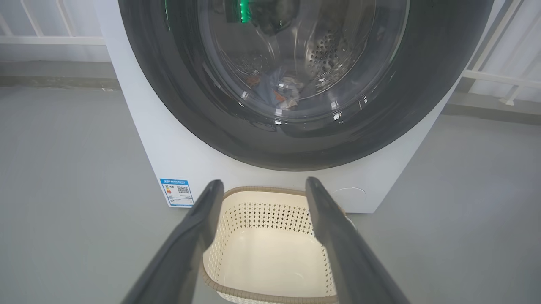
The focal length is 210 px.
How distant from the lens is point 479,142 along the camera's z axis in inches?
36.63

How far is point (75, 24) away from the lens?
0.820 m

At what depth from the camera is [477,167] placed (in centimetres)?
78.6

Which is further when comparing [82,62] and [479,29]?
[82,62]

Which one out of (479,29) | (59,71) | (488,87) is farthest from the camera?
(488,87)

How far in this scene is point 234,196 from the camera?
18.14 inches

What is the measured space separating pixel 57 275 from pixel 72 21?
982 millimetres

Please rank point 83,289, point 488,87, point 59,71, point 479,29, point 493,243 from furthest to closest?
point 488,87 → point 59,71 → point 493,243 → point 83,289 → point 479,29

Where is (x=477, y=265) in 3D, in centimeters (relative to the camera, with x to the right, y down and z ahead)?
(50.8, 29.6, 48.2)

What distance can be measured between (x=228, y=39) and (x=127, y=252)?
51.5 cm

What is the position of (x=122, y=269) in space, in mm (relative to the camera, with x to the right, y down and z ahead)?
(-330, 271, 436)

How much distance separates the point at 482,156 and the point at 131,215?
131.5 cm

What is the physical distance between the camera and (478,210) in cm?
62.0

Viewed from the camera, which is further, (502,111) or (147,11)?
(502,111)

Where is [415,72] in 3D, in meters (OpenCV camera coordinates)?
(0.205, -0.107, 0.293)

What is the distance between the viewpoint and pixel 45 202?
1.755 feet

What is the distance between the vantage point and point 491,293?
432 mm

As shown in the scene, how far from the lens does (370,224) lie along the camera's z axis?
560 millimetres

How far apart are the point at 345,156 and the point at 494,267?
0.527 m

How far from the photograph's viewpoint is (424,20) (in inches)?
10.15

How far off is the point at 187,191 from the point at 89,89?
2.925ft

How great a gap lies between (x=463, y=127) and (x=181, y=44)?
1.341 metres

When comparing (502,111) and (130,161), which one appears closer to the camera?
(130,161)
